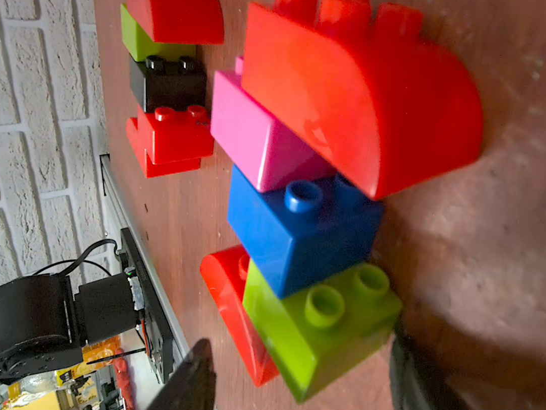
Gripper needs to go left or right to reach the lime green brick at x=133, y=29?
The answer is left.

What is the forward (approach-axis) distance from the jaw tips to the lime green brick at x=133, y=29? Give it in inches.
About 4.4 in.

The pink brick at x=267, y=151, relative to the gripper: left side or right side?
Left!

How far ahead, along the approach direction, is the pink brick at x=267, y=151 from the gripper fingers? Give it in inches.
0.5 in in the pointing direction.

Up or down relative to the camera picture to get the arm pointing at the pink brick at x=267, y=151?
That's a move up.

The lego at x=320, y=329 within 1.3 in of the fingers' ends?
yes

